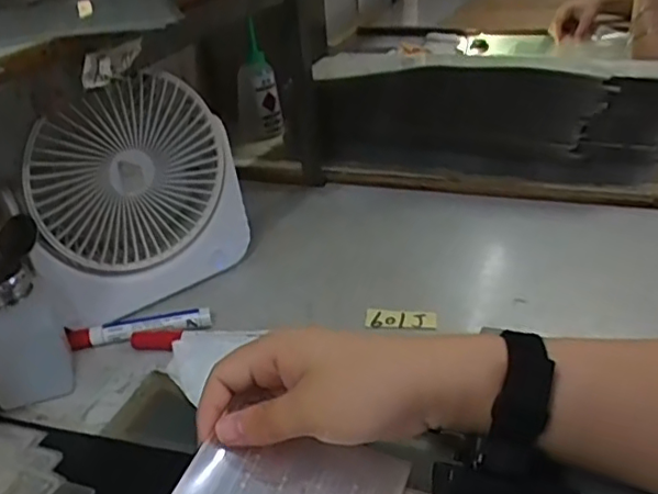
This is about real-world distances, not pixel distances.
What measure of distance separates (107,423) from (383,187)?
1.381 feet

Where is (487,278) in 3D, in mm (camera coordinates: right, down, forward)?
(139, 28, 576)

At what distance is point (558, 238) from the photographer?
61.4 cm

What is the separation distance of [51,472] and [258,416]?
14.6cm

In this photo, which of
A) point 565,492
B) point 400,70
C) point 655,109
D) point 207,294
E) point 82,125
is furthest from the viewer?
point 400,70

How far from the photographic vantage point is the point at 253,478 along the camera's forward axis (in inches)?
13.83

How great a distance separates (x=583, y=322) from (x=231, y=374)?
1.023ft

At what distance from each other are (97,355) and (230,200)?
177 millimetres

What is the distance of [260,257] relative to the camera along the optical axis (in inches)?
25.05

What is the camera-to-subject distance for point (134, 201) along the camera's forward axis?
0.54m

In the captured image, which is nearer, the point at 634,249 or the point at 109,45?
the point at 109,45

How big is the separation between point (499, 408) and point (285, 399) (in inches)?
4.41

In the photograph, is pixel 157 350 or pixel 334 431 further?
pixel 157 350

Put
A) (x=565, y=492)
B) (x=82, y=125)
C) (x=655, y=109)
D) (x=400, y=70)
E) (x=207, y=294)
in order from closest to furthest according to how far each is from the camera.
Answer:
(x=565, y=492)
(x=82, y=125)
(x=207, y=294)
(x=655, y=109)
(x=400, y=70)

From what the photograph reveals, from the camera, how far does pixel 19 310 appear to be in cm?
45.9

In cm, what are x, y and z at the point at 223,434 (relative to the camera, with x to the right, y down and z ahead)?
(-5.7, 10.1, 35.0)

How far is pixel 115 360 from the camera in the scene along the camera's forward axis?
1.692ft

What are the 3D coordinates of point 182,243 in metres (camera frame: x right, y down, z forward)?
(-0.129, -0.003, 0.576)

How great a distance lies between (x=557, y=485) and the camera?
0.34m

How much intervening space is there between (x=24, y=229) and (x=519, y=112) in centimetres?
55.6

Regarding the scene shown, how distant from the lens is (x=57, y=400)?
482 mm

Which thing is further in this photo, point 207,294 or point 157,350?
point 207,294

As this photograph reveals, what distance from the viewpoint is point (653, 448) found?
13.06 inches
